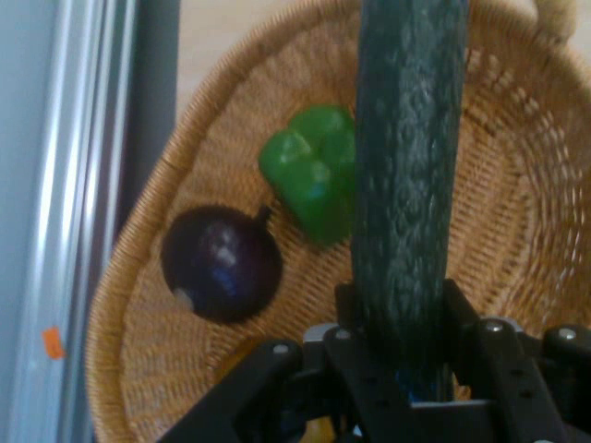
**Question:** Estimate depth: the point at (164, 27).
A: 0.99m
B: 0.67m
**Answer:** B

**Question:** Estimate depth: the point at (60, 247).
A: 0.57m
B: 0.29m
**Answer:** A

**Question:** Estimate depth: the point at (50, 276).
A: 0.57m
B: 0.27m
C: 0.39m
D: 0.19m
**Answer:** A

